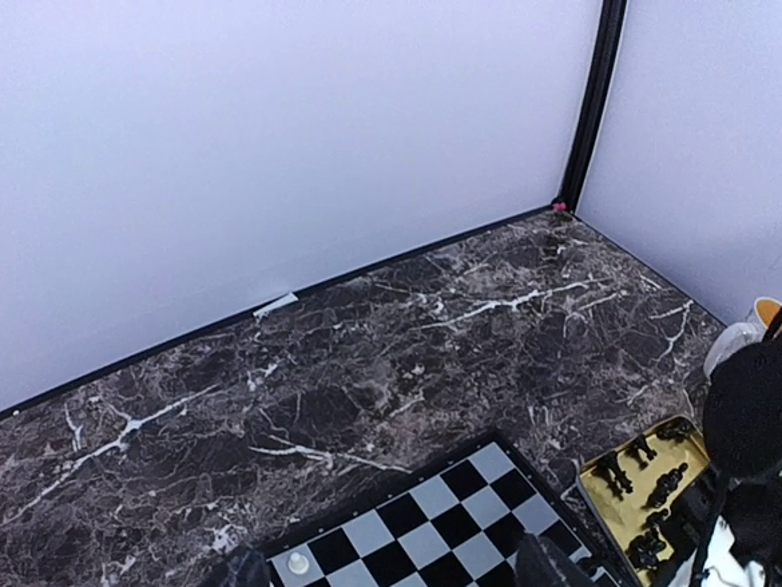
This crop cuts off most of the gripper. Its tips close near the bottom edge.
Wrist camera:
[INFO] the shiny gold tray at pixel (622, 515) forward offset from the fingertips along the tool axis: 198 mm
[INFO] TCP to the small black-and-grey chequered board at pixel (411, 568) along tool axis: 153 mm
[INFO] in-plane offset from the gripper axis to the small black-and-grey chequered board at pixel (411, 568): right: 18 mm / down: 217 mm
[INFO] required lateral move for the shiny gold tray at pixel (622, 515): right
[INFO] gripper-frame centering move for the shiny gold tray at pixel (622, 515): right: 220 mm / down: 225 mm
